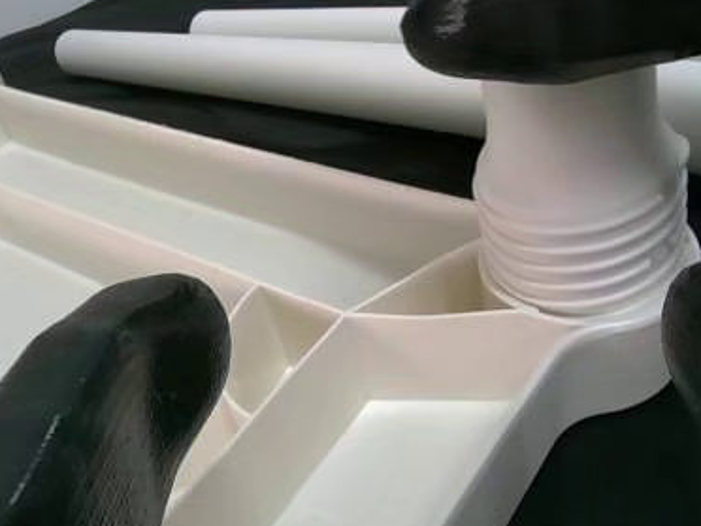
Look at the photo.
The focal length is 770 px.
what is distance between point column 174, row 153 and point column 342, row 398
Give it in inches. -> About 5.8 inches
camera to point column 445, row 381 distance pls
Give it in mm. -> About 173 millimetres
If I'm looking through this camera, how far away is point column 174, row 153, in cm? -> About 28.7 centimetres
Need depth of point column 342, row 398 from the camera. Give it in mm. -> About 175 millimetres
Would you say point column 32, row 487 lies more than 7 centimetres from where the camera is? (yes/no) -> No
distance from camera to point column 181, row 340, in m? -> About 0.091 metres
